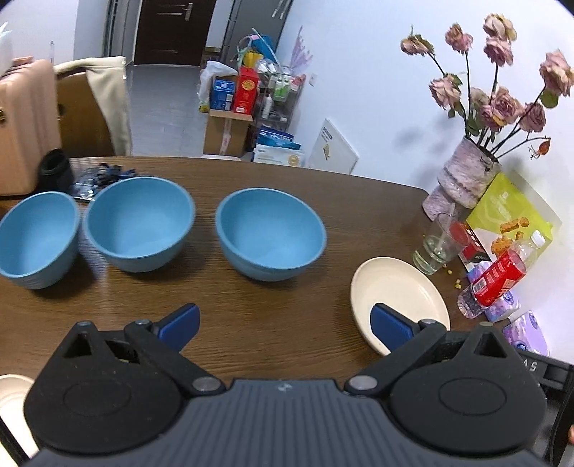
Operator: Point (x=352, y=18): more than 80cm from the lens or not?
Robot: yep
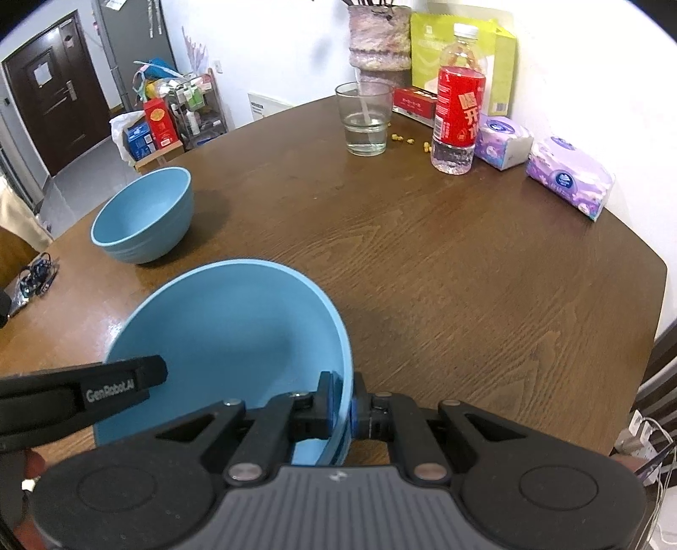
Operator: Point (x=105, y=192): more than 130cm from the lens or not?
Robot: yep
